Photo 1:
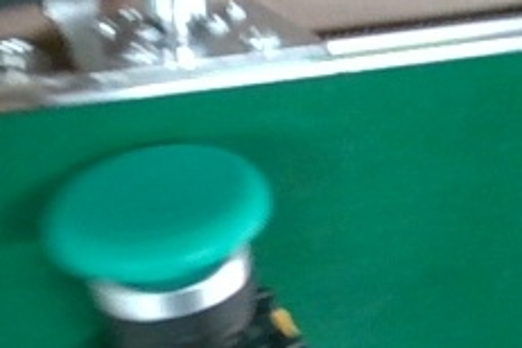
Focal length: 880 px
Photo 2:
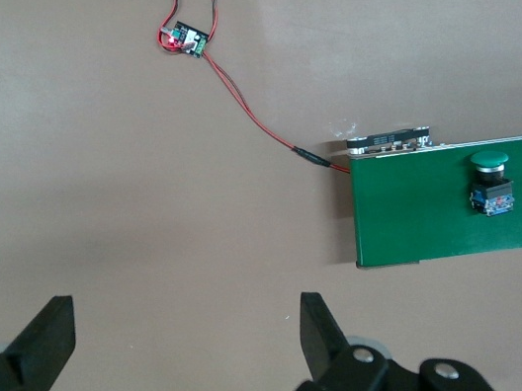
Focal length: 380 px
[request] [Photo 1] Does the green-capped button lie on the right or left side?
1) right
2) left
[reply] 2
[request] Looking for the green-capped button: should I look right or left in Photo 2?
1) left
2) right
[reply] 2
